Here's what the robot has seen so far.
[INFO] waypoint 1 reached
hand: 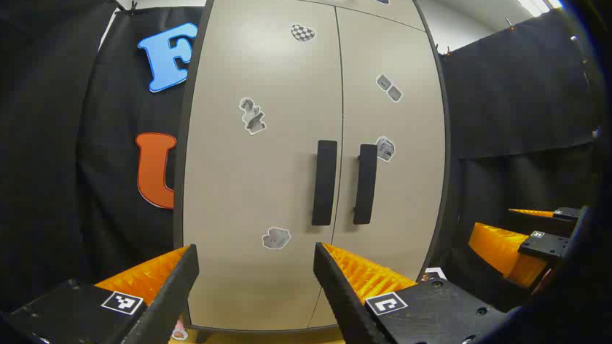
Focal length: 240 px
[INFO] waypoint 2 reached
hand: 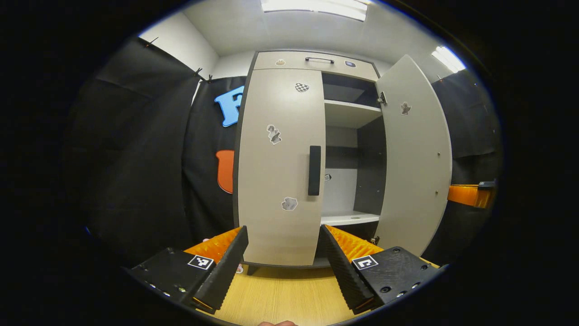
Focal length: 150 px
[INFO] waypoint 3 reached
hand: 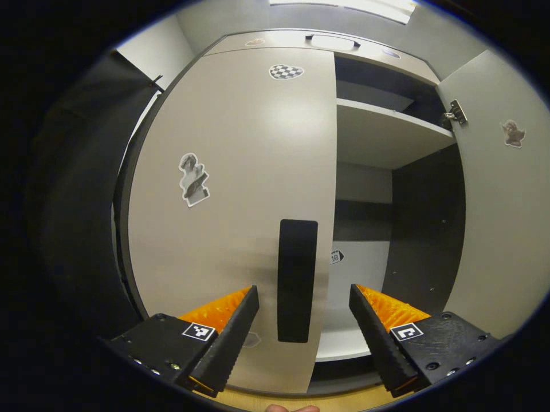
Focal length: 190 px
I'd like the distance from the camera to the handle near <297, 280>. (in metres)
0.131
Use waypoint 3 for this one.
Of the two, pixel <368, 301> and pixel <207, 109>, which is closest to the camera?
pixel <368, 301>
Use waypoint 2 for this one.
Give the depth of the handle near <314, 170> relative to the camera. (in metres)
0.355
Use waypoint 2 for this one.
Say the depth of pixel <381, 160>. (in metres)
0.466
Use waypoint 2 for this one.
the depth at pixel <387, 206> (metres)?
0.410
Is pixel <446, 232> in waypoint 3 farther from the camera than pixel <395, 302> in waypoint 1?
Yes
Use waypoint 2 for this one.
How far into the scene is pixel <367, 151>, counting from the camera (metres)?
0.566
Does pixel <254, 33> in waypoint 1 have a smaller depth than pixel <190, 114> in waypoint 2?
Yes
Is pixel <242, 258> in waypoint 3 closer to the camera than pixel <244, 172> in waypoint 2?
Yes
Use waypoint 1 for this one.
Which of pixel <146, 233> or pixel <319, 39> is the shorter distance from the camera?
pixel <319, 39>
